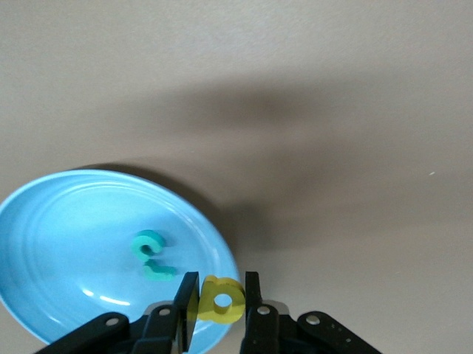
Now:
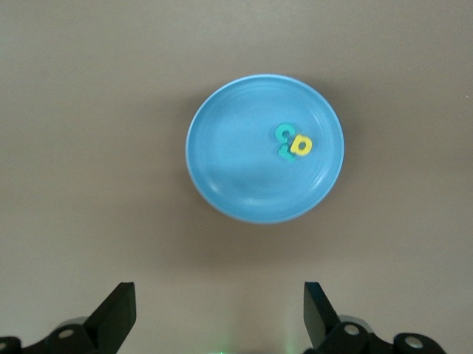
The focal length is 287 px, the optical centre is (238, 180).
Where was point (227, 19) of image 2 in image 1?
[13, 82]
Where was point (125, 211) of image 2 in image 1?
out of view
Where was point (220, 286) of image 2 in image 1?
out of view
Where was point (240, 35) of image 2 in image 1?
[42, 105]
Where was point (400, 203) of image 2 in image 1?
[352, 325]
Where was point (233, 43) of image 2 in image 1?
[35, 119]
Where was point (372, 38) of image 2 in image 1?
[256, 96]
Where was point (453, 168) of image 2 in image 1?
[425, 276]
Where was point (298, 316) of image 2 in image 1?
out of view
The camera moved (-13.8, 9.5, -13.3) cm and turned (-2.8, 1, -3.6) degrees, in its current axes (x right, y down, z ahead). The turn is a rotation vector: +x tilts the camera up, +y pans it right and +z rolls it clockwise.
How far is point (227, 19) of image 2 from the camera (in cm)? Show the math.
Same point in image 1: (13, 82)
Lens distortion: small
With the camera's turn undone = (13, 82) rotated by (2.8, -1, 3.6) degrees = (8, 50)
Parallax in x = 8 − 227 = -219 px
Pixels from centre = 8 − 238 = -230 px
Depth = (focal length × move right − pixels from centre × move ahead) / parallax = (287 × (-13.8) − (-230) × (-13.3)) / (-219) = (-3960.6 − 3059) / (-219) = -7019.6 / (-219) = 32.1 cm
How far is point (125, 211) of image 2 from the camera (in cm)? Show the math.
Same point in image 1: out of view, so can't triangulate
Estimated depth ≈ 43.2 cm
